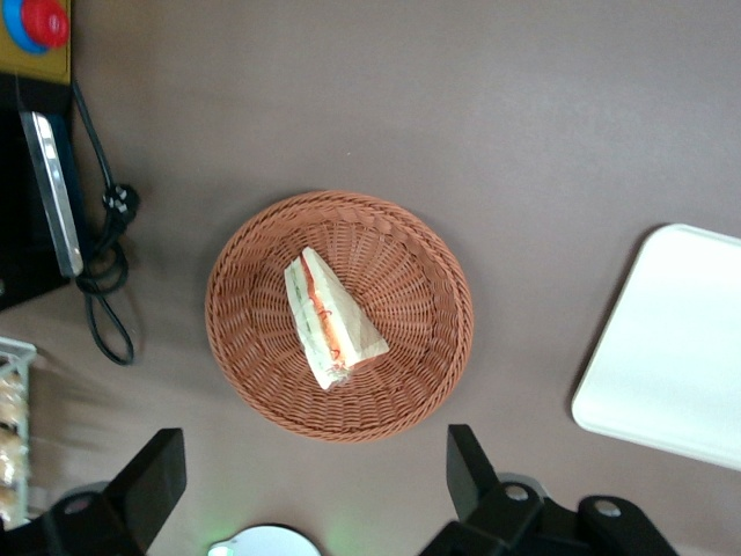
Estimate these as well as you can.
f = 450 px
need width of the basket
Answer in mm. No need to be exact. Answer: 290
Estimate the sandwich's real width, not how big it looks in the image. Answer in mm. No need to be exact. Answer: 71
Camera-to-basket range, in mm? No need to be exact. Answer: 541
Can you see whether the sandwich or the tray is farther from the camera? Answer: tray
